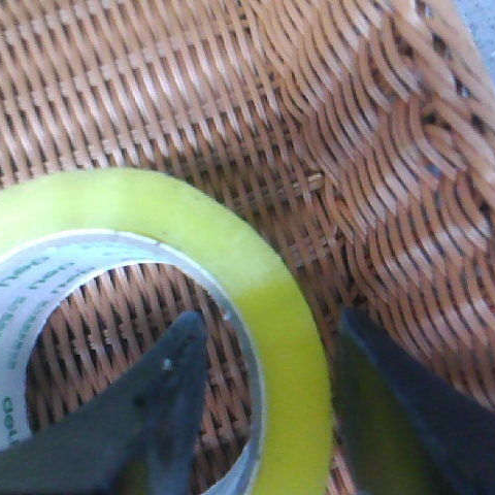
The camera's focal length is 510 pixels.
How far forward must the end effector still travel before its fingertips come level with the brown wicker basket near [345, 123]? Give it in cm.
~6.1 centimetres
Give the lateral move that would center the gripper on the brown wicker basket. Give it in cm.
right: 2.5 centimetres
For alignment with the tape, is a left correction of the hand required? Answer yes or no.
yes
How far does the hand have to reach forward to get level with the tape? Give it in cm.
~1.1 centimetres
